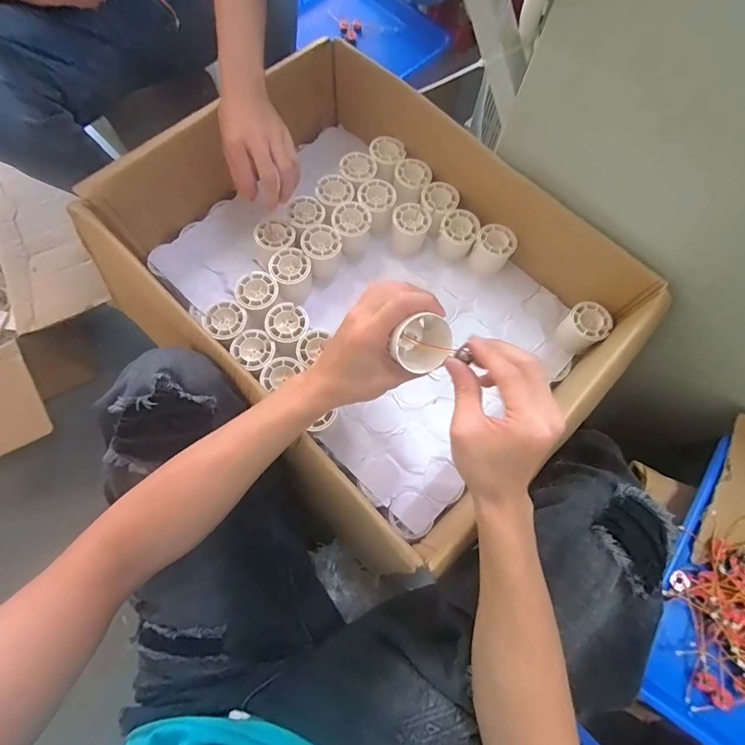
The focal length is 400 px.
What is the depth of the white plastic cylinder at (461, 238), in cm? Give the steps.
Opposite edges: (466, 210), (446, 259)
True span ≈ 7.9 cm
Apparent span = √((466 - 446)² + (259 - 210)²) = 53 px
Distance from the camera = focal length × true span / apparent span = 400 × 7.9 / 53 = 59.6 cm
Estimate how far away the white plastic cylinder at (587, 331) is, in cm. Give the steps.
Opposite edges: (602, 306), (566, 352)
True span ≈ 8.1 cm
Apparent span = √((602 - 566)² + (352 - 306)²) = 58 px
Distance from the camera = focal length × true span / apparent span = 400 × 8.1 / 58 = 55.9 cm
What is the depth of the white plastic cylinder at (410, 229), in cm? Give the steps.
Opposite edges: (410, 202), (410, 256)
True span ≈ 8.0 cm
Apparent span = 256 - 202 = 54 px
Distance from the camera = focal length × true span / apparent span = 400 × 8.0 / 54 = 59.3 cm
